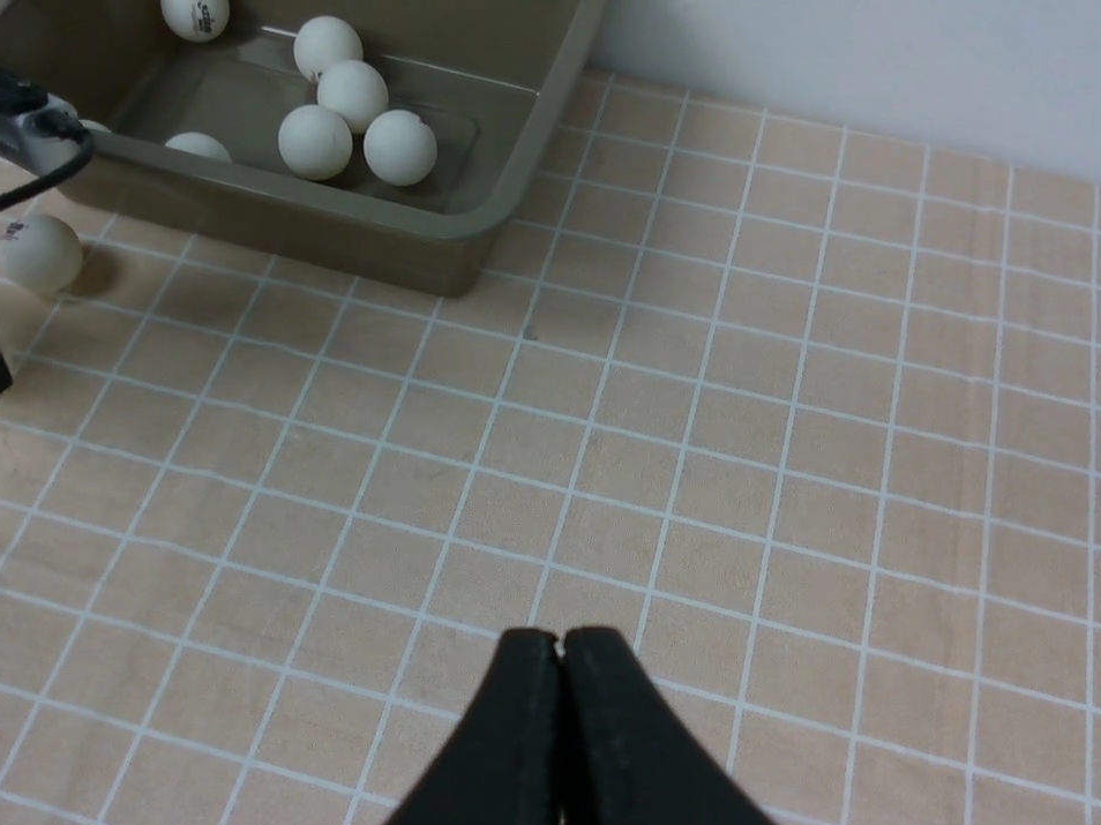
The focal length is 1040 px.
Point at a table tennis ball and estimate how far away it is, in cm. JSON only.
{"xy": [351, 84], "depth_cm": 58.6}
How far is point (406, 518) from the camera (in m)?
0.49
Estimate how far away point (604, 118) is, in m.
0.62
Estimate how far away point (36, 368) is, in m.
0.53
